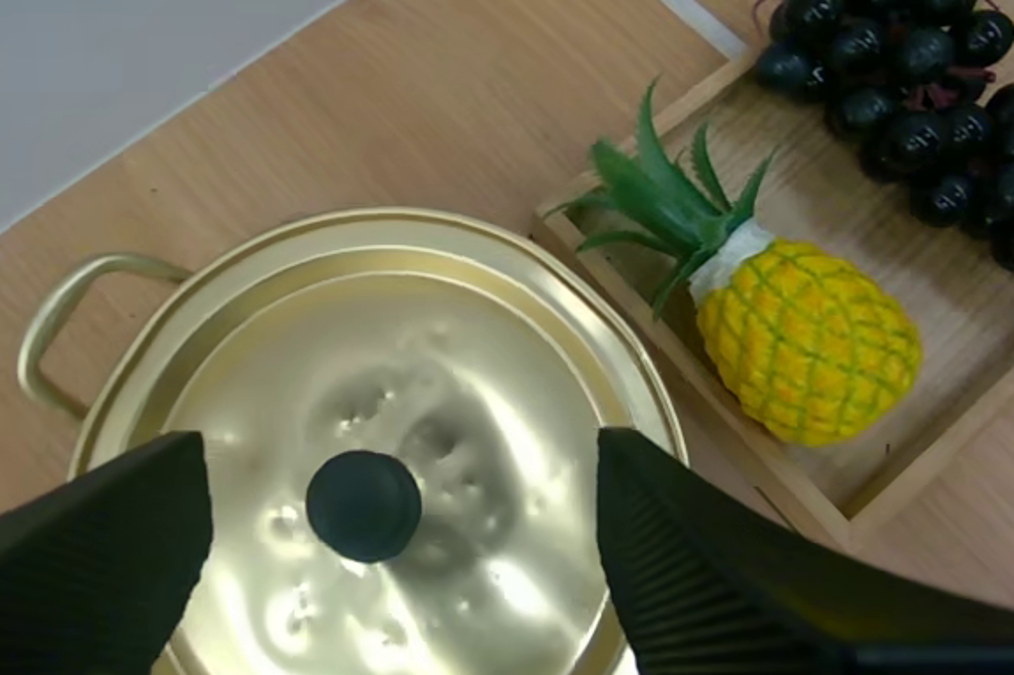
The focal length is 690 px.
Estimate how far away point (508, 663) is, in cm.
17.3
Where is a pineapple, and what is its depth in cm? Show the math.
Location: (817, 351)
Endpoints: (625, 153), (885, 411)
Span in pixels = √((885 − 625)² + (411 − 153)²) = 366 px
Physical span ≈ 11.0 cm
Depth = focal length × physical span ÷ span in pixels = 690 × 11.0 ÷ 366 = 20.7 cm
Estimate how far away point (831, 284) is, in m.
0.206
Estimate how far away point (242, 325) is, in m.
0.204
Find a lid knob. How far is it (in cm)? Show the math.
Location: (362, 496)
Endpoints: (327, 543), (404, 466)
Span in pixels = √((404 − 327)² + (543 − 466)²) = 109 px
Physical span ≈ 2.5 cm
Depth = focal length × physical span ÷ span in pixels = 690 × 2.5 ÷ 109 = 15.8 cm
